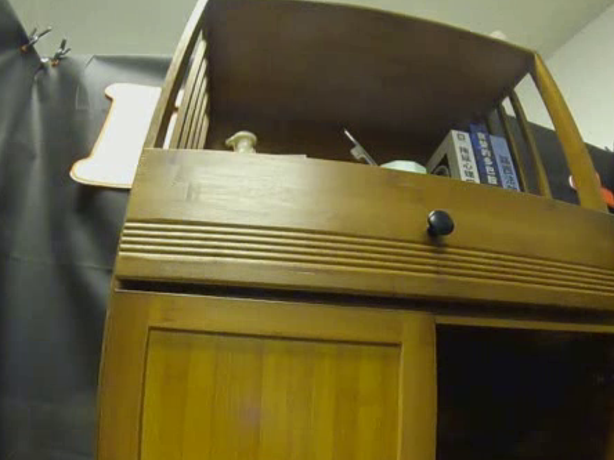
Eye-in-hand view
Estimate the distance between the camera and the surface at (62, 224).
around 71.0 cm

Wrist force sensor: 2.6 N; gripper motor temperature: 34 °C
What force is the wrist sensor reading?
The wrist sensor is reading 2.6 N.

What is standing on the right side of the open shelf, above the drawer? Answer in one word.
Books

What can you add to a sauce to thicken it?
Cornstarch mixed with cold water

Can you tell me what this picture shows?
It shows a brown wooden cabinet seen from below, with books and a few small items on its open shelf and dark sheeting behind it.

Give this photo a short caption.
Wooden cabinet from a low angle

